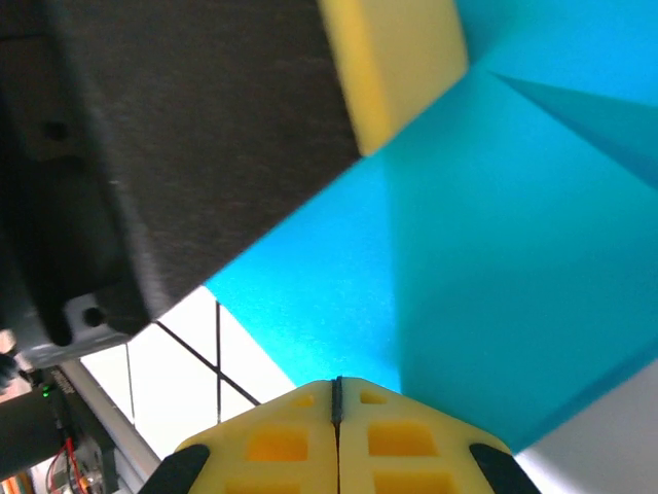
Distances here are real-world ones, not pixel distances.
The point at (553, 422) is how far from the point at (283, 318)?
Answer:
8.3 centimeters
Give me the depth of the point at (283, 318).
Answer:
13.7 centimeters
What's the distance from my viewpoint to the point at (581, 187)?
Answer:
7.3 centimeters
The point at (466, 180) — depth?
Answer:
8.6 centimeters
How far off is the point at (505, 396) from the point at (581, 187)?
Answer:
4.8 centimeters
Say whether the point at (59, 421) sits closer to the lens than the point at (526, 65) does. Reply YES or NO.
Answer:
NO
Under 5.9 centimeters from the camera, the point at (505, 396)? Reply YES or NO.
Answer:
NO
